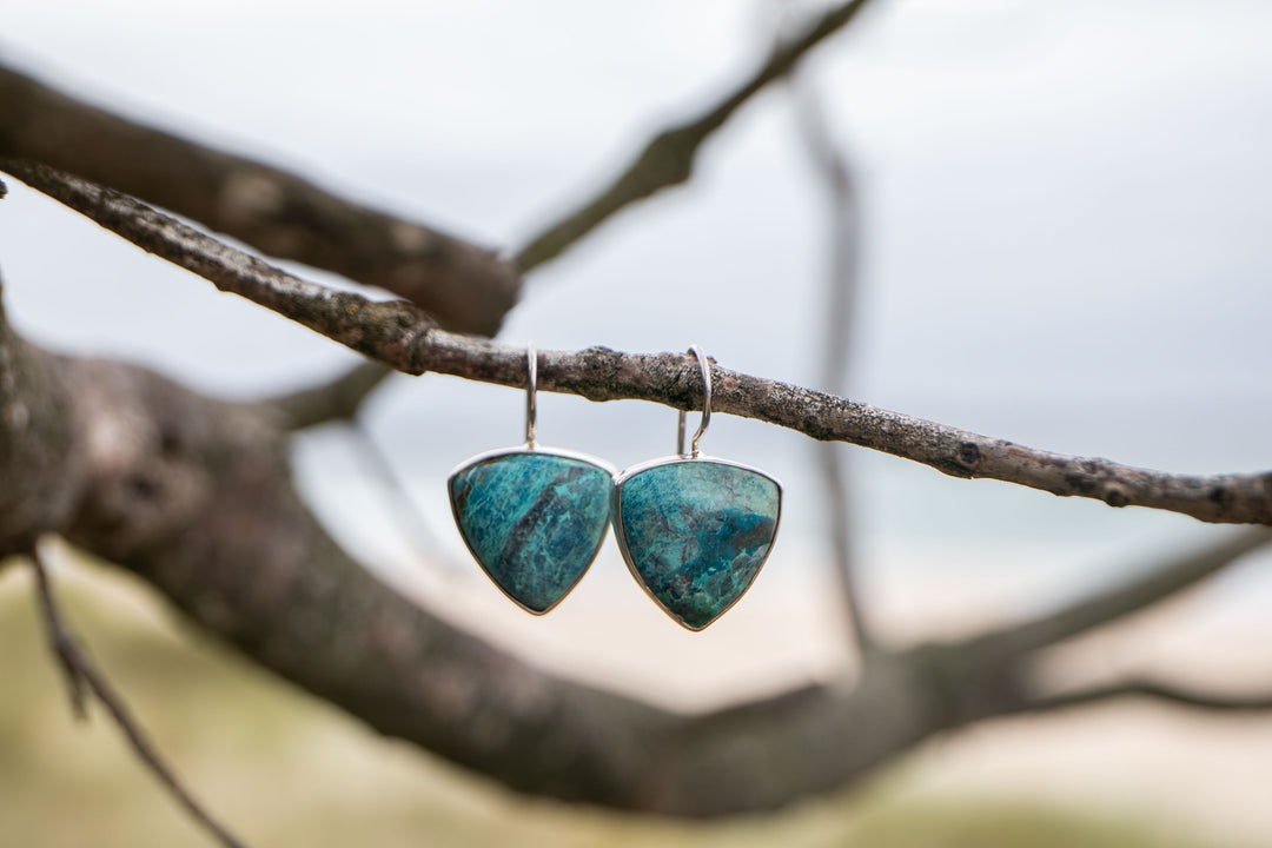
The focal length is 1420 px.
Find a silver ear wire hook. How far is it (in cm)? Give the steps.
Location: (704, 409)
Endpoints: (689, 457), (704, 353)
Apparent size = sqrt((704 - 689)**2 + (457 - 353)**2) = 105 px
Real size ~ 1.1 cm
Depth = focal length * real size / apparent size = 1420 * 1.1 / 105 = 14.9 cm
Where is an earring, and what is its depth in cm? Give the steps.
Location: (696, 525)
Endpoints: (694, 629), (699, 348)
Apparent size = sqrt((699 - 694)**2 + (629 - 348)**2) = 281 px
Real size ~ 3.7 cm
Depth = focal length * real size / apparent size = 1420 * 3.7 / 281 = 18.7 cm
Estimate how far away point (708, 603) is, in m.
0.187
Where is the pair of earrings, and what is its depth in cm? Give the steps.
Location: (646, 510)
Endpoints: (451, 505), (775, 532)
Apparent size = sqrt((775 - 451)**2 + (532 - 505)**2) = 325 px
Real size ~ 4.2 cm
Depth = focal length * real size / apparent size = 1420 * 4.2 / 325 = 18.4 cm
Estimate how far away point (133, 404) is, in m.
0.269
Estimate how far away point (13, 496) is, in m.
0.218
